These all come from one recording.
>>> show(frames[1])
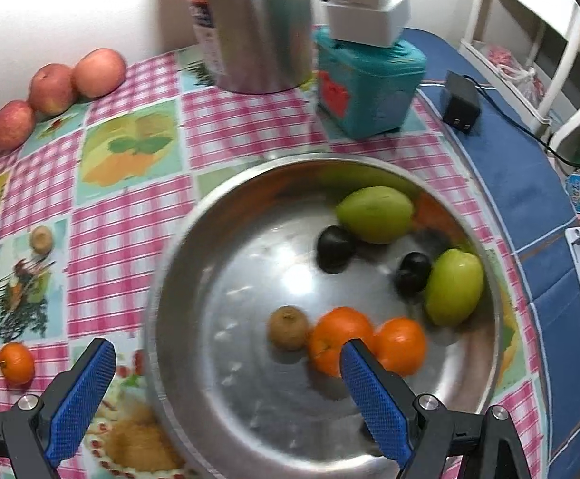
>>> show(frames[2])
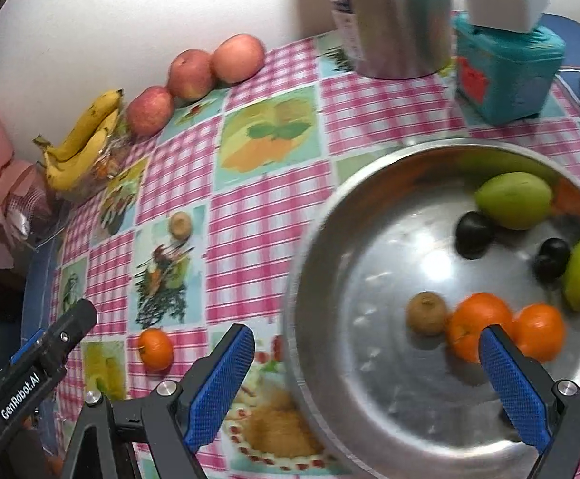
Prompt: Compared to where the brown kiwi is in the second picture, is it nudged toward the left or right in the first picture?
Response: left

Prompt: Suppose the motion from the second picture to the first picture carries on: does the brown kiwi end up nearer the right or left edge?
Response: left

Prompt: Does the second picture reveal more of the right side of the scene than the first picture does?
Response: no

